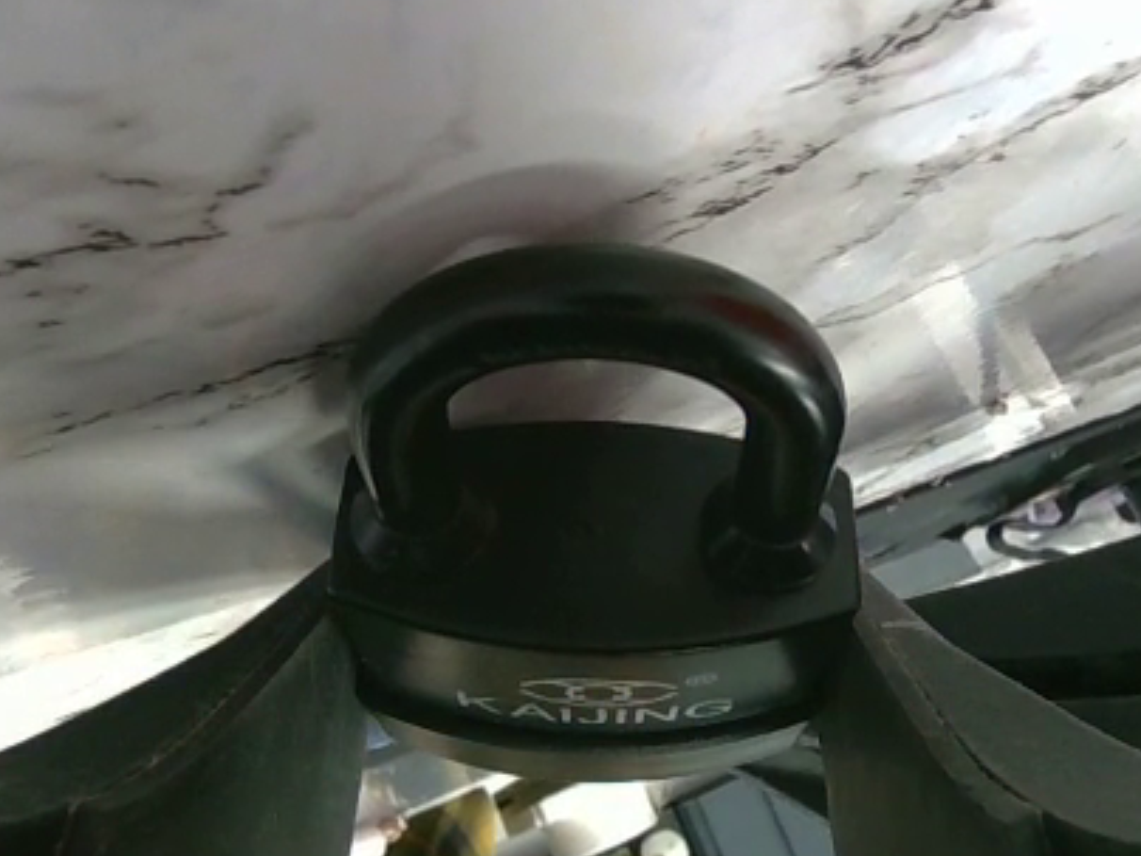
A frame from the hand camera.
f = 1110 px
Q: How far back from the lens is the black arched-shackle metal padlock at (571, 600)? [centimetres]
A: 11.0 centimetres or so.
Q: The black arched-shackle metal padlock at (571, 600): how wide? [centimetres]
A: 5.4 centimetres
